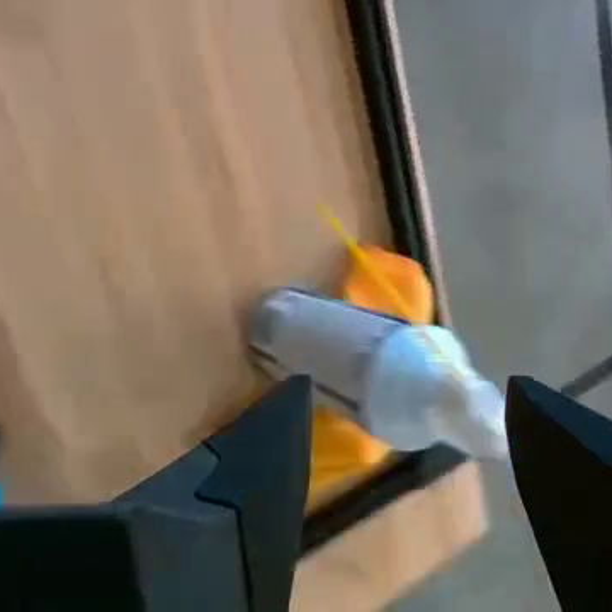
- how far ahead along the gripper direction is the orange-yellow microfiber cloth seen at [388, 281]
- 30.7 centimeters.
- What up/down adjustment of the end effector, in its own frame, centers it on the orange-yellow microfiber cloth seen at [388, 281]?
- Down 7.4 centimeters.
